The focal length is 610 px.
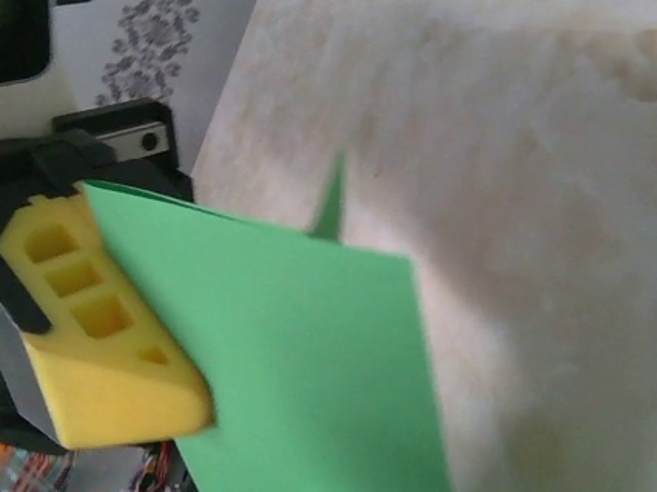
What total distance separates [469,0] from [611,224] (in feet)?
0.469

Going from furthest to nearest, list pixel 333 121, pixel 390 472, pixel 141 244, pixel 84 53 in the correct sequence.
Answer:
pixel 84 53 > pixel 333 121 > pixel 141 244 > pixel 390 472

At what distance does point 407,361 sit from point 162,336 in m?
0.073

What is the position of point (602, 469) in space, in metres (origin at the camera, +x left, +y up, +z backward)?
(-0.070, -0.057, -0.146)

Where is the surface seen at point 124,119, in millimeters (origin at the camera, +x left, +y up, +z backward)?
(62, 38, -195)

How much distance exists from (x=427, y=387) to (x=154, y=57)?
649 millimetres

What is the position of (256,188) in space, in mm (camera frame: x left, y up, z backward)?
(52, 41, -457)

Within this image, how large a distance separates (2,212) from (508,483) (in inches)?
6.02

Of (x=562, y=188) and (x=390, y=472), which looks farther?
(x=562, y=188)

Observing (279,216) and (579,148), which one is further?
(279,216)

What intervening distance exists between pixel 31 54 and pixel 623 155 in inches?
6.20

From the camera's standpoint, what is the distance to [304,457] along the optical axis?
0.113m

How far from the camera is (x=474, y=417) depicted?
7.56 inches

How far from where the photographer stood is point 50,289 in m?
0.136

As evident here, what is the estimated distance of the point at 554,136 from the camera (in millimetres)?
197

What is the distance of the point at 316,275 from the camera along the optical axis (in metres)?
0.086

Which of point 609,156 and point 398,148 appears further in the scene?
point 398,148

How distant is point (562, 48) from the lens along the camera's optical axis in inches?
8.12

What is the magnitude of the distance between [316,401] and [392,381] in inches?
0.84

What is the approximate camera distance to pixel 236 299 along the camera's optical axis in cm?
10.7

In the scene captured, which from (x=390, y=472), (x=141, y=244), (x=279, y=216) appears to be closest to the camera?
(x=390, y=472)

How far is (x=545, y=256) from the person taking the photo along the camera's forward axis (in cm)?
18.5

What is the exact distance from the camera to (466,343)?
0.206 meters
